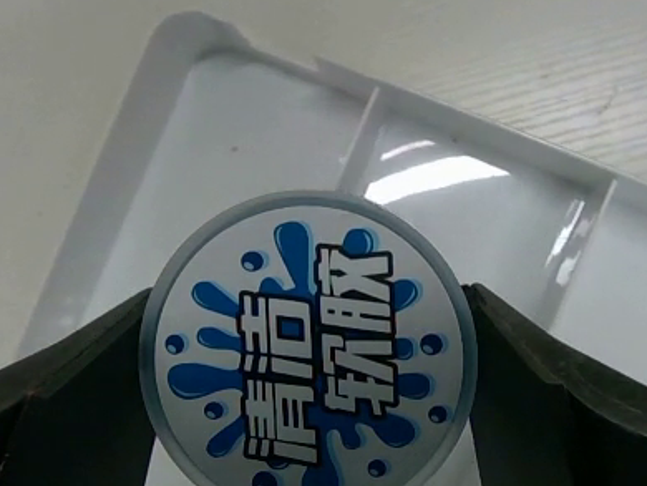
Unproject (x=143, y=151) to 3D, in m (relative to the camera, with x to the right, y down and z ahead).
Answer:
(-0.072, -0.037, 0.262)

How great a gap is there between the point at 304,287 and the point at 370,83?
137 mm

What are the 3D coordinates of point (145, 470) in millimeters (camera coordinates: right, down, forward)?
(-33, 43, 125)

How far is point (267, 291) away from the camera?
125mm

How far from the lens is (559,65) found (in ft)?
0.774

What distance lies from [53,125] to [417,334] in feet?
0.680

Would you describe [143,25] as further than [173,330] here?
Yes

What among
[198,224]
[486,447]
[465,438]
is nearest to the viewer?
[486,447]

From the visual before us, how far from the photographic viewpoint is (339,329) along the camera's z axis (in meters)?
0.125

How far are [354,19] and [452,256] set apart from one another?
0.324ft

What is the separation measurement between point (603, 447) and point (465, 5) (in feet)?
0.689

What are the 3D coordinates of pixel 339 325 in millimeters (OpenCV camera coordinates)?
(3, 16, 125)

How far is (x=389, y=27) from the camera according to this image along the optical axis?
248 millimetres

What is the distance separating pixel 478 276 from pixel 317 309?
0.411ft

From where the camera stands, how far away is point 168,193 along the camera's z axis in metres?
0.259

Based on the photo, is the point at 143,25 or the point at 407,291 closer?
the point at 407,291

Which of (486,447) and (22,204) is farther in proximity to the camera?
(22,204)

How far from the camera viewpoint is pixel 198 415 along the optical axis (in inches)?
5.00

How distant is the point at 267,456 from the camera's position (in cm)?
12.7

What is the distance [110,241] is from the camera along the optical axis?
10.34 inches

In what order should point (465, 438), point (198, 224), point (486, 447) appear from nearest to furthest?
point (486, 447) < point (465, 438) < point (198, 224)

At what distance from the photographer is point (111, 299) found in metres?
0.261

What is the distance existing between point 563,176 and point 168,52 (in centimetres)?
16.0
